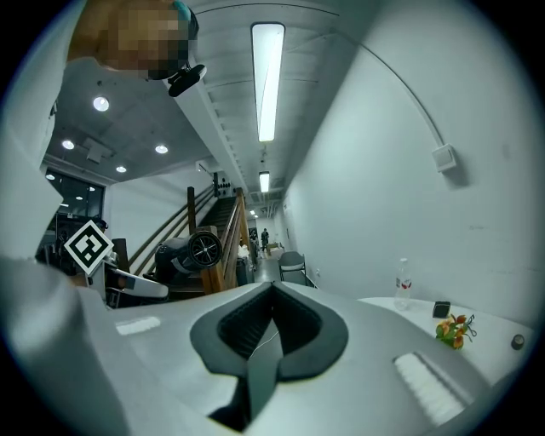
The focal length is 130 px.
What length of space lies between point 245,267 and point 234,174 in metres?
1.903

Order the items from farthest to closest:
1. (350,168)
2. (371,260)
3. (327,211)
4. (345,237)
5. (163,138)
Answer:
(163,138) > (327,211) > (345,237) > (350,168) > (371,260)

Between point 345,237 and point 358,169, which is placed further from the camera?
point 345,237

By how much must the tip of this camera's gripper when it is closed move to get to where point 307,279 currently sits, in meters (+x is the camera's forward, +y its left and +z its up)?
(2.278, -0.732, -1.187)

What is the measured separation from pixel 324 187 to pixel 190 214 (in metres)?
3.286

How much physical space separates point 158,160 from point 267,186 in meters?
2.957

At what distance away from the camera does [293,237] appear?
11.347ft

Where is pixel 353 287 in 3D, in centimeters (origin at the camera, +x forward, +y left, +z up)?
(97.4, -75.0, -63.5)

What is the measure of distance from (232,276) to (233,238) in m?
0.654

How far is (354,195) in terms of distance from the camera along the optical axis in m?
0.891

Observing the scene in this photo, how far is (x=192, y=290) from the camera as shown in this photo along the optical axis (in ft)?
5.171

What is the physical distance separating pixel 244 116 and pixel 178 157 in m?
2.943

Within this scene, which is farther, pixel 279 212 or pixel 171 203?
pixel 279 212

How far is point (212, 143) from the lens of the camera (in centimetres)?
149.0

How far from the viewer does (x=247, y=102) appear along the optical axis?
1.170 metres

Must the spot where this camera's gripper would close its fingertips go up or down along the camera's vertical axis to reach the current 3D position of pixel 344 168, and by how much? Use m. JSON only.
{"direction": "up", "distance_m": 0.469}

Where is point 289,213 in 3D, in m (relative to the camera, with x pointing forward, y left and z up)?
(3.578, -0.514, 0.130)

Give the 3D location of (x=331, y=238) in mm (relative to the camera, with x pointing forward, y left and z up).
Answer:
(1370, -680, -228)

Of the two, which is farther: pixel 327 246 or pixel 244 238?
pixel 244 238

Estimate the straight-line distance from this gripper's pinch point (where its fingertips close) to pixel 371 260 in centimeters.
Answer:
99.8

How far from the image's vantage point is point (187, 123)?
206.5cm

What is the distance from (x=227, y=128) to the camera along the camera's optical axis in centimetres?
152.2

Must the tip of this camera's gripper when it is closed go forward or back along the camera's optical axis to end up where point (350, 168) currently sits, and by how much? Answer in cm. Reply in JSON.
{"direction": "forward", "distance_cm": 77.2}

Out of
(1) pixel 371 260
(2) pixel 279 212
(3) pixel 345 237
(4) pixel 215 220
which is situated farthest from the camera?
(2) pixel 279 212

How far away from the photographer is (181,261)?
6.09 inches

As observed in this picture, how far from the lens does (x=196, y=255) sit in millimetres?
138

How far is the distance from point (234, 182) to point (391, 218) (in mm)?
3020
